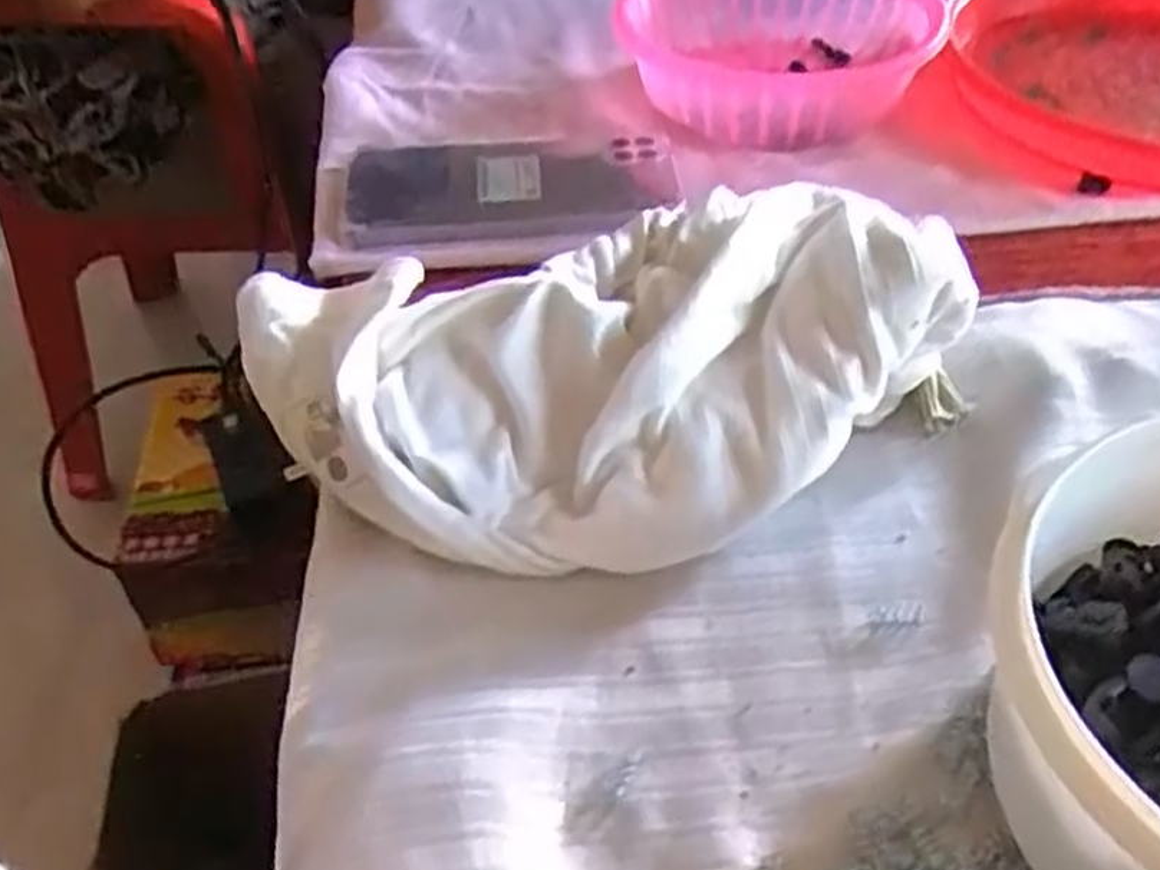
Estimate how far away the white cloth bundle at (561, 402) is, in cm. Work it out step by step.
Edges: (267, 421), (976, 291)
Physical span ≈ 26.6 cm
Span in pixels = sqrt((976 - 267)^2 + (421 - 291)^2) = 721 px
Focal length ≈ 1040 px
Distance from the camera = focal length * physical span / span in pixels = 1040 * 26.6 / 721 = 38.4 cm
